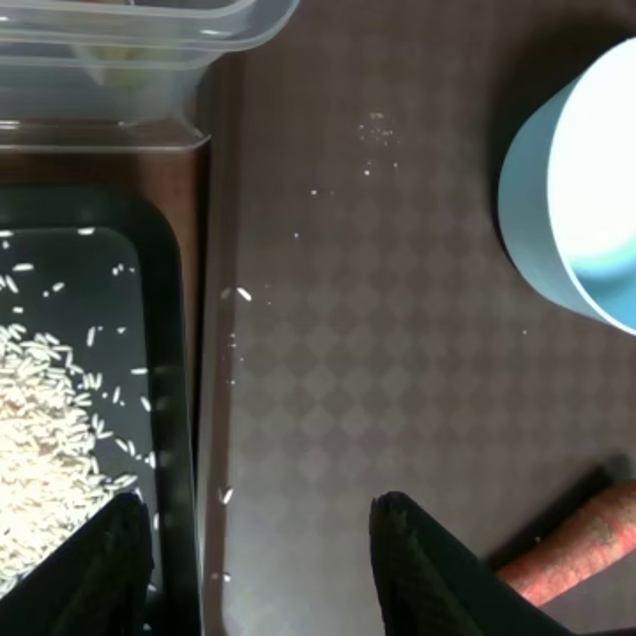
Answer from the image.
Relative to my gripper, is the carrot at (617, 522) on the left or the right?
right

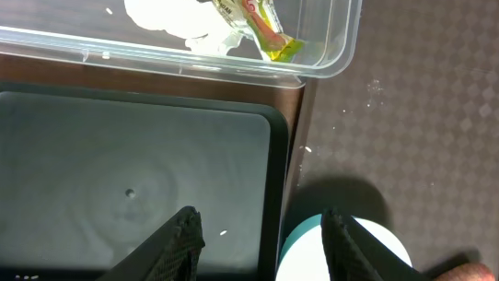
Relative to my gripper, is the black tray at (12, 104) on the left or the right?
left

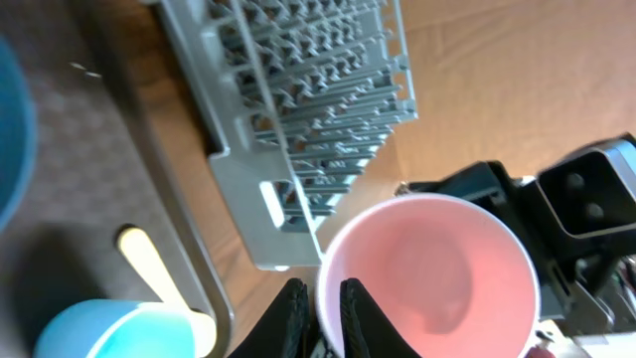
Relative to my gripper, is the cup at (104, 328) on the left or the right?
left

